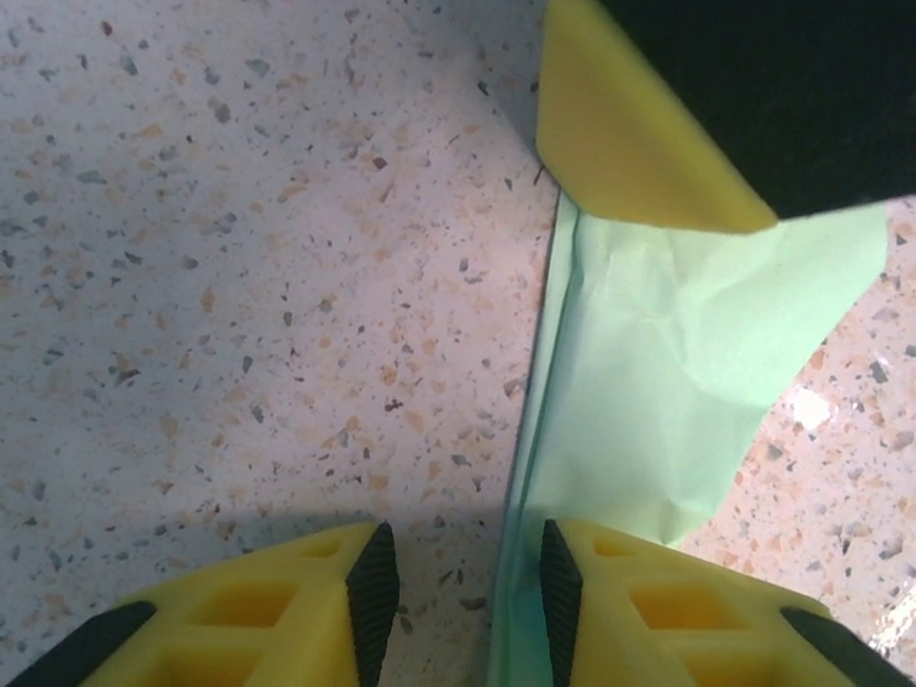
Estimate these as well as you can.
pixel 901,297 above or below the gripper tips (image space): Above.
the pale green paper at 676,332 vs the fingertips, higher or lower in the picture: Higher.
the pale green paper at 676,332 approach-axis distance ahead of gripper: 2.0 centimetres.
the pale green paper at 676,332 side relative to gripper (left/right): Right.
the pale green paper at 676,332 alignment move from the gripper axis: Right 3.6 centimetres, up 3.0 centimetres.
